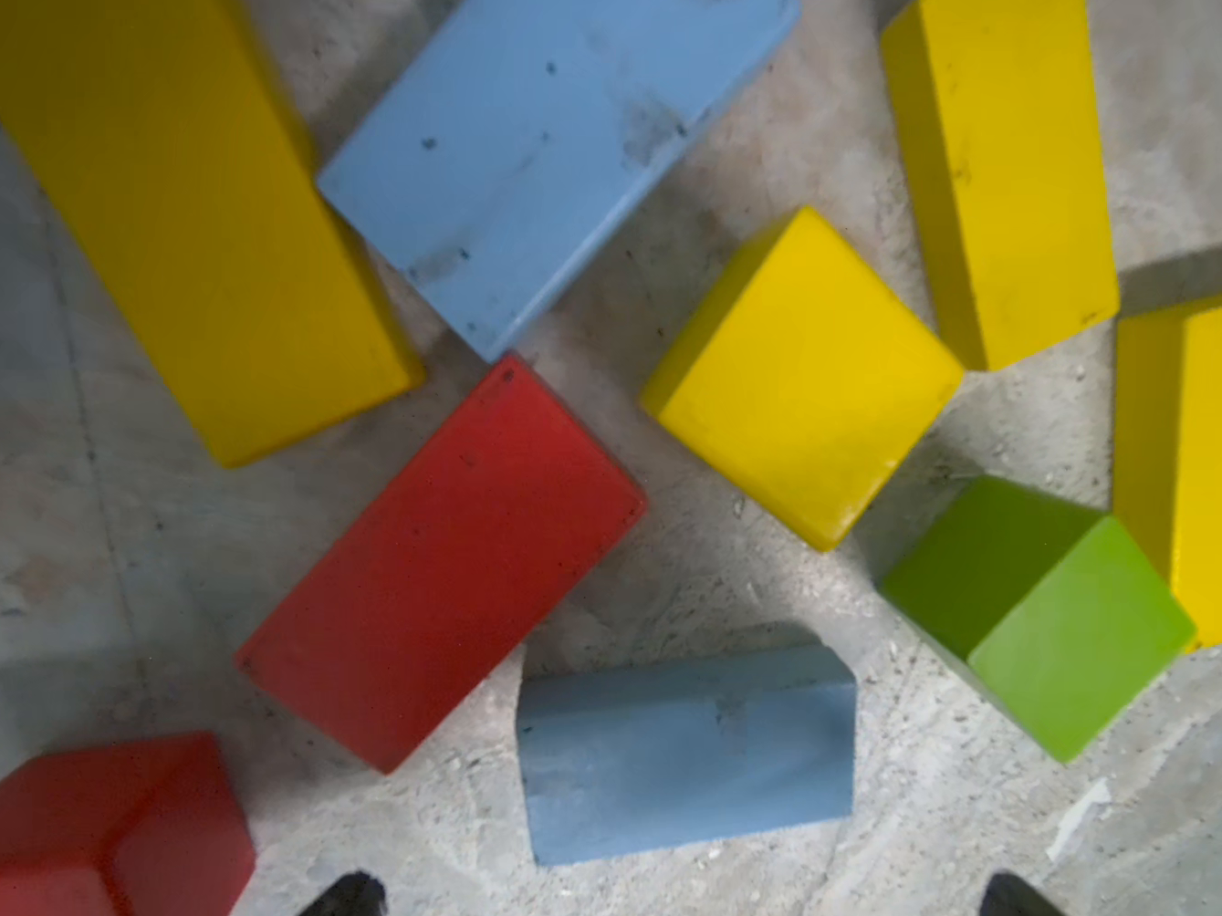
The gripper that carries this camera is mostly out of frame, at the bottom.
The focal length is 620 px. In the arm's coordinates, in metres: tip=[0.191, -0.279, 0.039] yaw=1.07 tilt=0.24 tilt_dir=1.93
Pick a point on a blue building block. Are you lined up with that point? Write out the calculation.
Blue building block: at (684, 754)
Where the gripper would land: (662, 812)
Offset right in the picture ≈ 0.004 m
Offset up in the picture ≈ 0.011 m
Picture right, in the arm's axes = (cos(yaw), sin(yaw)) = (cos(1.07), sin(1.07)) = (0.480, 0.877)
Picture up, in the arm's axes = (-sin(yaw), cos(yaw)) = (-0.877, 0.480)
Move = offset right * picture right + offset up * picture up = 0.004 * (0.480, 0.877) + 0.011 * (-0.877, 0.480) = (-0.008, 0.009) m
Goal = tip + move = (0.191, -0.279) + (-0.008, 0.009) = (0.183, -0.270) m
Length of the move = sqrt((-0.008)^2 + 0.009^2) = 0.012 m
Lined up (within 0.02 m)? 0.012 < 0.02, so yes
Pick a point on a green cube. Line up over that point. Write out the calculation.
Green cube: at (1046, 614)
Where the gripper would land: (662, 812)
Offset right in the picture ≈ 0.059 m
Offset up in the picture ≈ 0.039 m
Picture right, in the arm's axes = (cos(yaw), sin(yaw)) = (cos(1.07), sin(1.07)) = (0.480, 0.877)
Picture up, in the arm's axes = (-sin(yaw), cos(yaw)) = (-0.877, 0.480)
Move = offset right * picture right + offset up * picture up = 0.059 * (0.480, 0.877) + 0.039 * (-0.877, 0.480) = (-0.006, 0.070) m
Goal = tip + move = (0.191, -0.279) + (-0.006, 0.070) = (0.185, -0.209) m
Length of the move = sqrt((-0.006)^2 + 0.070^2) = 0.070 m
Lined up before moving (within 0.02 m)? 0.070 >= 0.02, so no
